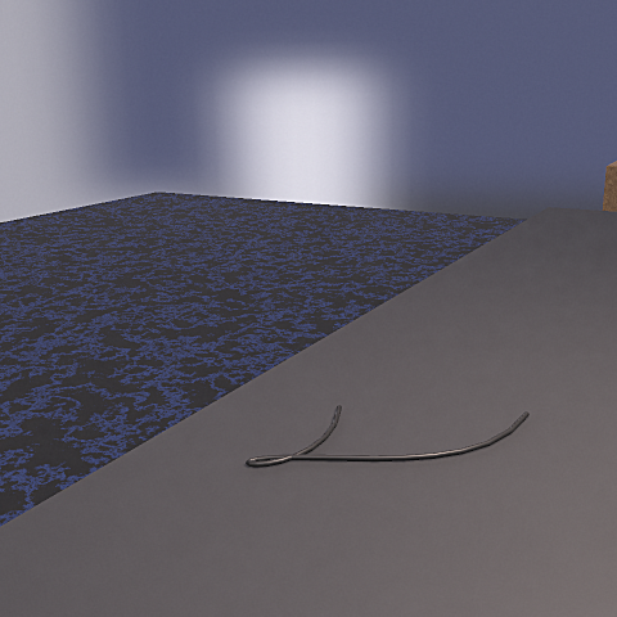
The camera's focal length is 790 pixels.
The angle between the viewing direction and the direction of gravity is 74 deg.
